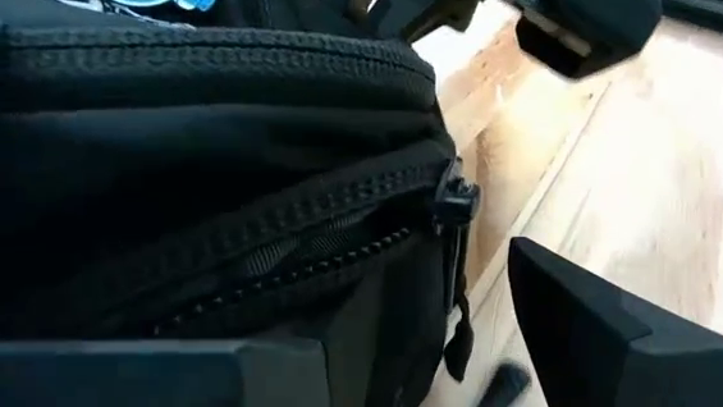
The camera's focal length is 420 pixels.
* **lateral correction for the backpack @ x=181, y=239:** left
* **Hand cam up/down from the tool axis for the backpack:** up
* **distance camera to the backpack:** 7.3cm
